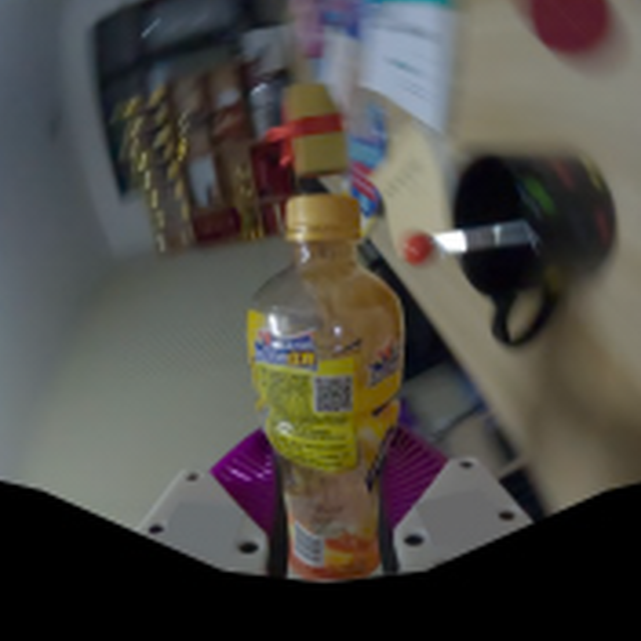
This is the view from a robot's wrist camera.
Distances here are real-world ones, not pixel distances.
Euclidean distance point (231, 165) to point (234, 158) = 0.08 m
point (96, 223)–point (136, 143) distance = 1.12 m
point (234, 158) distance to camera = 2.76 m
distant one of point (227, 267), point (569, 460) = Point (227, 267)
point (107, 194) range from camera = 2.84 m
